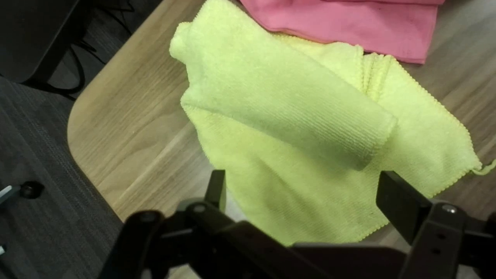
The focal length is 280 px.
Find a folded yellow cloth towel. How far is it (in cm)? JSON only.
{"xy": [298, 116], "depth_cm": 18.1}
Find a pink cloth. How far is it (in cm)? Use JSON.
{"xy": [352, 23], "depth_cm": 21.7}
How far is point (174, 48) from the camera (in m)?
0.23
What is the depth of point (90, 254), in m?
1.07
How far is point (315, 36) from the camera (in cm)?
21.8
